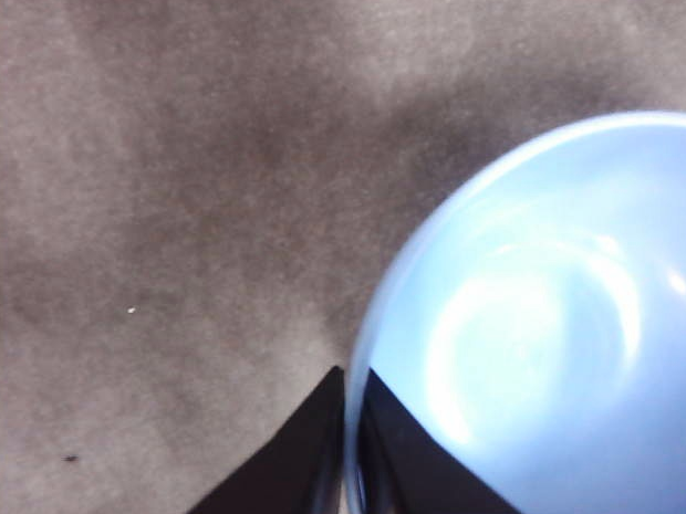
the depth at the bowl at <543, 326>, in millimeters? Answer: Seen from the camera, the bowl at <543, 326> lies at a depth of 156mm.
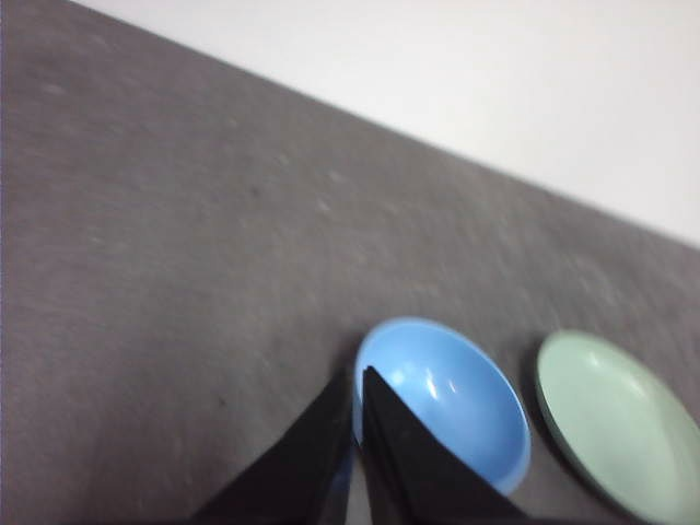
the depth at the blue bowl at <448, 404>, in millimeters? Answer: Seen from the camera, the blue bowl at <448, 404> lies at a depth of 392mm.
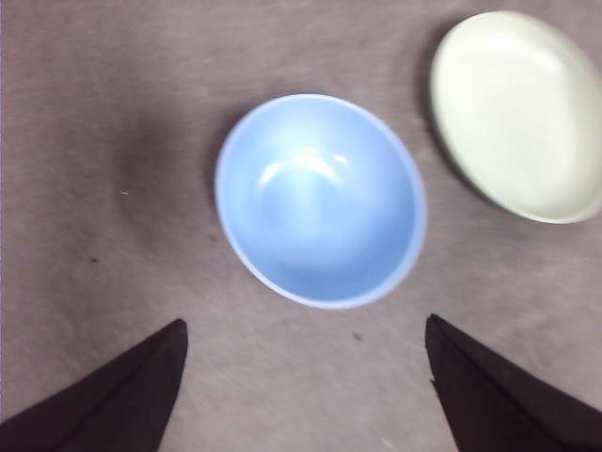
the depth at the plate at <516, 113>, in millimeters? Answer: Seen from the camera, the plate at <516, 113> lies at a depth of 403mm.
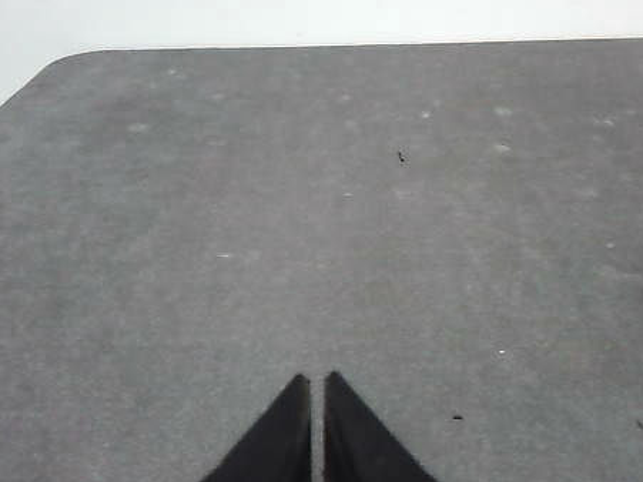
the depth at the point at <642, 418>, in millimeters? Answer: Seen from the camera, the point at <642, 418> lies at a depth of 265mm.
